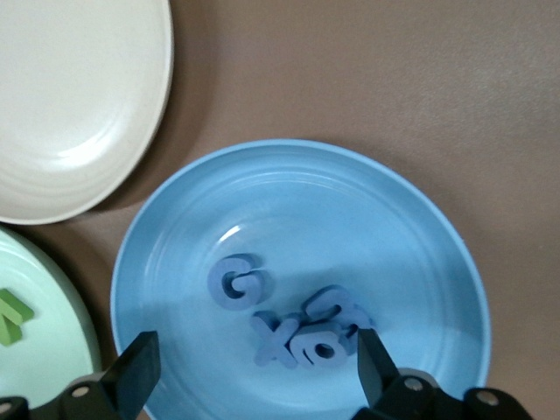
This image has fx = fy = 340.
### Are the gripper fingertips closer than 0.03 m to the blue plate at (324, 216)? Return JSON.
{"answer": false}

